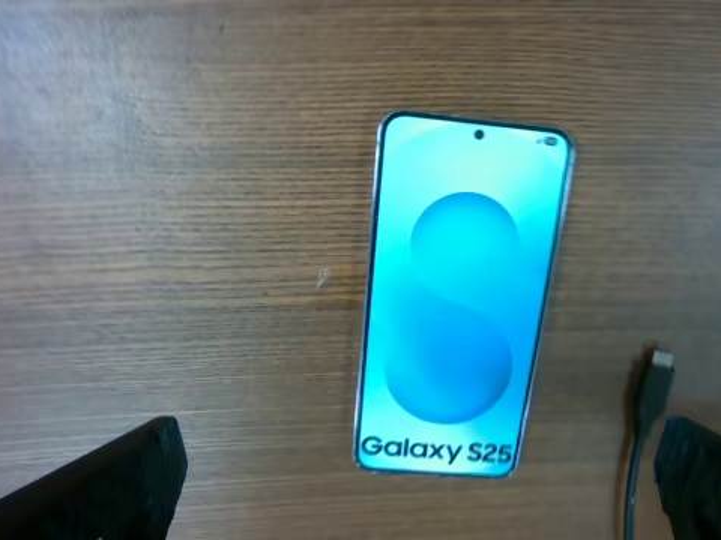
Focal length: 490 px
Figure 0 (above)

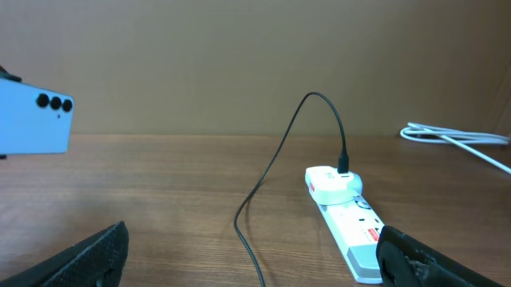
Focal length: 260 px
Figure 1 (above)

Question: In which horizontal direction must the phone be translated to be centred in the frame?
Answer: right

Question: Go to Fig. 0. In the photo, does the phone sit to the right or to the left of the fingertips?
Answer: right

